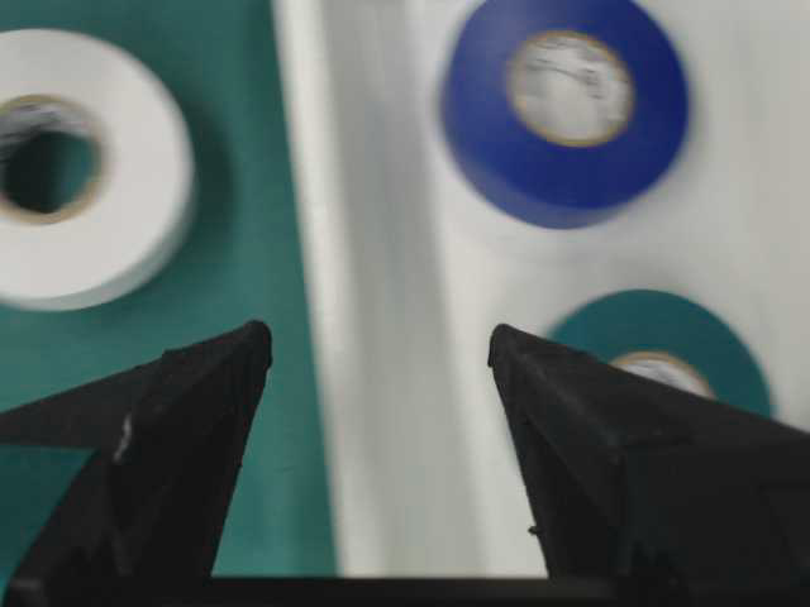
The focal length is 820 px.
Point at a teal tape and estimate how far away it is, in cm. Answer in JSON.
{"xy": [665, 342], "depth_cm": 23.8}
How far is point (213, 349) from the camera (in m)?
0.13
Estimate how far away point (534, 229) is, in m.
0.26
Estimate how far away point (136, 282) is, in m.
0.23
